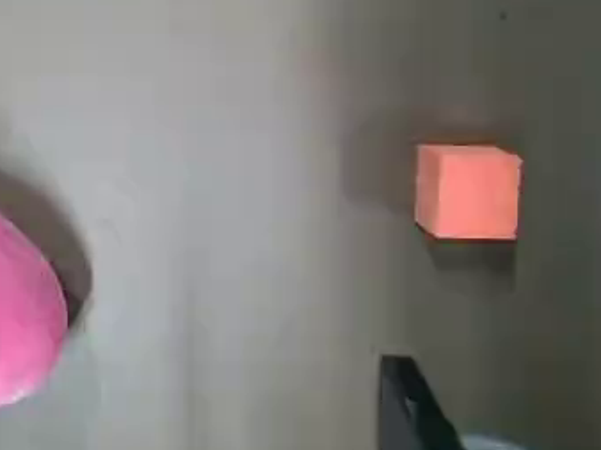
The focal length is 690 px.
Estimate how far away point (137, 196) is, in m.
0.58
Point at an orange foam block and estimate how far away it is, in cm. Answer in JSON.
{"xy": [466, 182], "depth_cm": 50.5}
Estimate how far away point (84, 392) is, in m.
0.60
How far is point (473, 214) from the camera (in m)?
0.51
